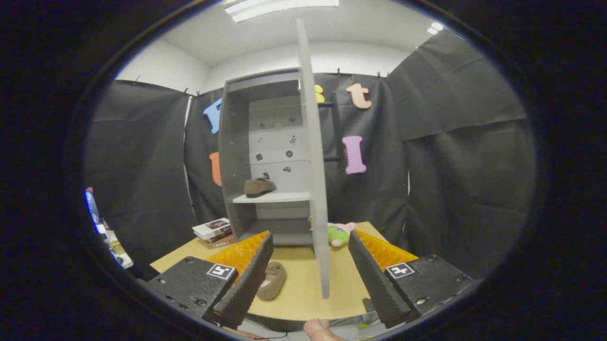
### Taking depth into account, what's the distance between the point at (233, 260) and the point at (244, 135), in cm? No need to be exact.
79

### what's the gap in depth from the point at (233, 260) to the grey shoe cabinet near (235, 156)
(in cm) No need to be exact.
57

### i need the depth for the point at (235, 172)
(in cm) No need to be exact.
65

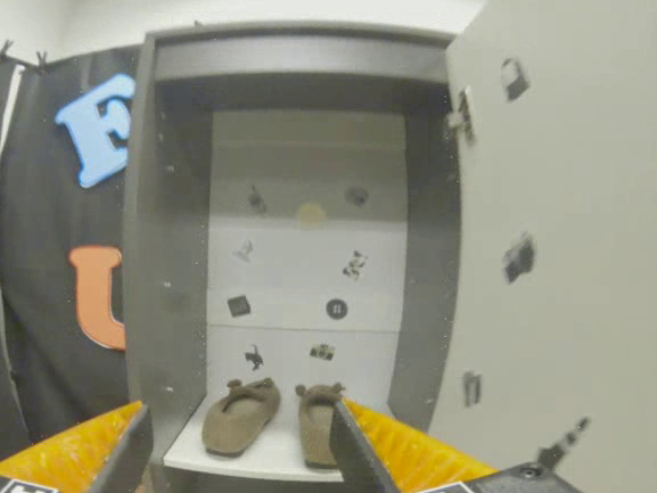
### Taking depth into account, what's the distance between the point at (375, 261) and the low shelf near (256, 461), in cm? No need to be exact.
41

### what's the gap in depth from the cabinet near (285, 54) to the back panel near (308, 247)
(in cm) No need to be exact.
26

### i need the depth for the low shelf near (256, 461)
(in cm) No need to be exact.
40

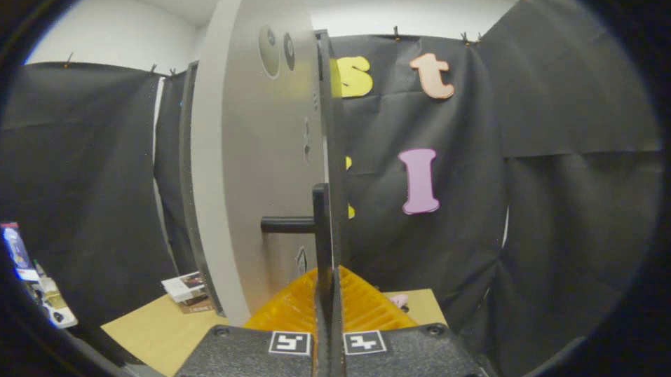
### Taking depth into account, what's the distance between the point at (414, 307) and the point at (470, 172), in cm? No need to be exact.
64

### i need the depth for the point at (415, 197)
(in cm) No need to be exact.
86

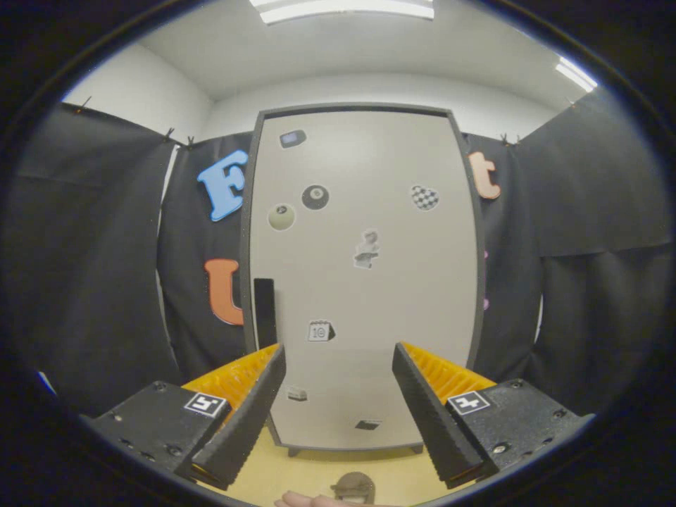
### Taking depth into account, what's the distance between the point at (170, 158) and the point at (161, 249), in cm? No need to be exact.
58

### i need the depth for the point at (249, 127)
(in cm) No need to be exact.
138

